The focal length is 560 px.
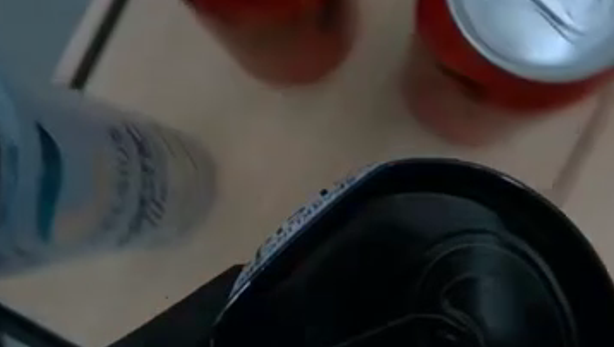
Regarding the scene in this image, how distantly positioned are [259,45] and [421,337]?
0.143 metres

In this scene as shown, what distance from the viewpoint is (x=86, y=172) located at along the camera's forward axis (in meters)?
0.151

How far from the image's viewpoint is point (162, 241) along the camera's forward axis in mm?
248

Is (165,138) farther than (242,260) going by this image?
No

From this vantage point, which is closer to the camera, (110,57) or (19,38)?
(110,57)

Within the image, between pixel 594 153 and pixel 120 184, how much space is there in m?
0.246

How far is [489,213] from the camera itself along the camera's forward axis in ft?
0.250

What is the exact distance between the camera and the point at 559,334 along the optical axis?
7.4cm

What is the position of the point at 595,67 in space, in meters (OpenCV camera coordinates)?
(0.073, -0.027, 0.135)

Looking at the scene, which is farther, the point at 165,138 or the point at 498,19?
the point at 165,138

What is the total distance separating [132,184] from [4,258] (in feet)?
0.168

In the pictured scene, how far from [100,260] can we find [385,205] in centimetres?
23.4

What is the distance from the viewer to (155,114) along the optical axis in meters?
0.278

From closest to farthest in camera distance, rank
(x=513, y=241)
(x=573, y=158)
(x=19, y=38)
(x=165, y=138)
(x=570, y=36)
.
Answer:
(x=513, y=241), (x=570, y=36), (x=165, y=138), (x=573, y=158), (x=19, y=38)

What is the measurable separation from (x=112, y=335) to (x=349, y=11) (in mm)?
190

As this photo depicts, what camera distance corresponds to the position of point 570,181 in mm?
293

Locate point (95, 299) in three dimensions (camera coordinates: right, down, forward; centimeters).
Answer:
(-10.3, 6.2, 27.9)

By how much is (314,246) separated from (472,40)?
3.37 inches

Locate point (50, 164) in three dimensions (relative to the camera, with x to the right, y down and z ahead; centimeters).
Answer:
(-5.9, -0.2, 13.4)

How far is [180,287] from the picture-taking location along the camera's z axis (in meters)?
0.273

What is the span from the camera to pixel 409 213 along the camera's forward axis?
0.077 meters

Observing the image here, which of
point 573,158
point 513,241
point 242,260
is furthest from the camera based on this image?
point 573,158

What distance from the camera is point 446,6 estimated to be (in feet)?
0.459
